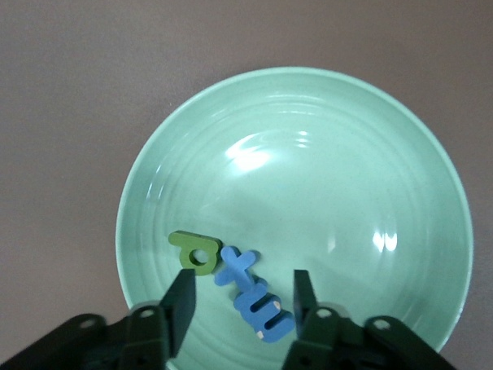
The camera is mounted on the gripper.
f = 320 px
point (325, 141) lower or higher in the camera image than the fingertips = higher
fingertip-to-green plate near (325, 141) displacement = 49mm right; 82mm up; 37mm forward
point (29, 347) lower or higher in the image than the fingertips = lower
